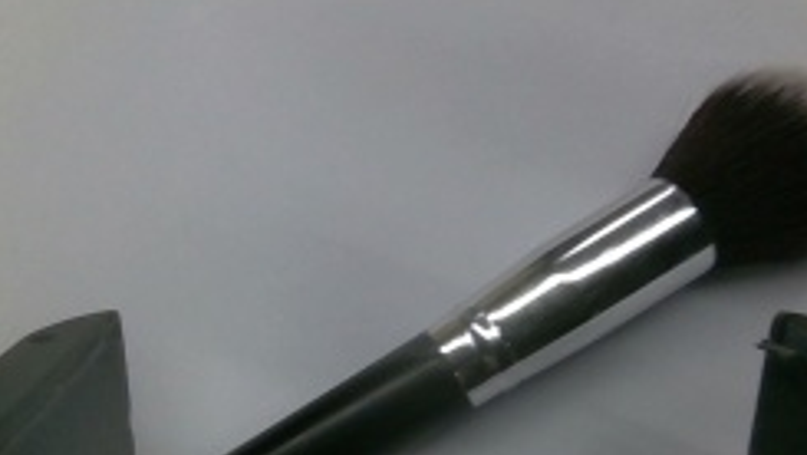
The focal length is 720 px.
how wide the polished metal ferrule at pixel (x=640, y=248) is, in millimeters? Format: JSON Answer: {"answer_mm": 19}
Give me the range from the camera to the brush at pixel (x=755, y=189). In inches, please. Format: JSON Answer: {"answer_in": 5}
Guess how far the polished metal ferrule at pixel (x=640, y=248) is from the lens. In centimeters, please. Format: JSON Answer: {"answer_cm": 13}
